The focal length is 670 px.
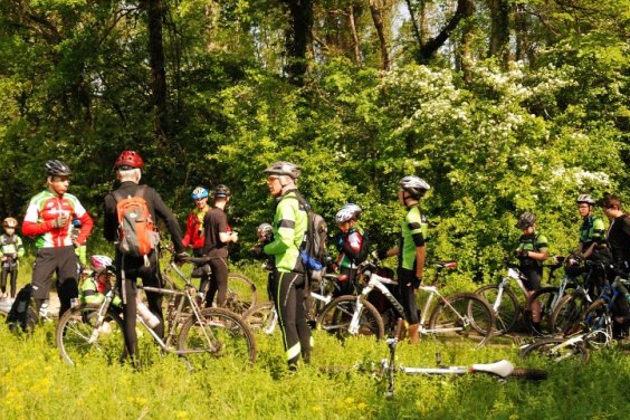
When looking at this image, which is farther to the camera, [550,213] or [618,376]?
[550,213]

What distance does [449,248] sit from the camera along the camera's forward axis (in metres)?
13.6

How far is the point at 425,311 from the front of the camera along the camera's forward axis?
31.1ft

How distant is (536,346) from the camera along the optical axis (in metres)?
7.43

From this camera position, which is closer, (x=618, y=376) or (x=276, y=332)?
(x=618, y=376)

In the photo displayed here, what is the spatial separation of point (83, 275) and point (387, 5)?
671 inches

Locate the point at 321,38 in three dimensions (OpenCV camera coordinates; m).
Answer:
(0.18, -5.37, 21.26)

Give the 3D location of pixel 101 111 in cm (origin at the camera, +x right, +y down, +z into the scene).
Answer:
(-645, -298, 2009)

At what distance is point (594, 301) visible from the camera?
8.94 m

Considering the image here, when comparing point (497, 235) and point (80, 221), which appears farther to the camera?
point (497, 235)

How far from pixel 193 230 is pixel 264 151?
489cm

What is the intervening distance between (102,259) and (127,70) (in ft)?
43.3

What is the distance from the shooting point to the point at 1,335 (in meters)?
8.11

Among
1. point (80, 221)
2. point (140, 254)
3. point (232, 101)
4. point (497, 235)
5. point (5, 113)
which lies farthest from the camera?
point (5, 113)

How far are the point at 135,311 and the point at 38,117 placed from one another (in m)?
16.1

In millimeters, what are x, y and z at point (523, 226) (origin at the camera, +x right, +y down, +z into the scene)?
(3200, 254, 10475)

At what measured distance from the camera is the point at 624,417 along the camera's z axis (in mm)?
5249

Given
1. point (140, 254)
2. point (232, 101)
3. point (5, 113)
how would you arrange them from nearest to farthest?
point (140, 254)
point (232, 101)
point (5, 113)

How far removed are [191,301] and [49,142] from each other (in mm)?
14244

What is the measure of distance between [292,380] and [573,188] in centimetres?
980

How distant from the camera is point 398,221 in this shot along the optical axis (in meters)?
15.0

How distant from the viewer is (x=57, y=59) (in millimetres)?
18345

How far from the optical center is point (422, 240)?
8.18 meters
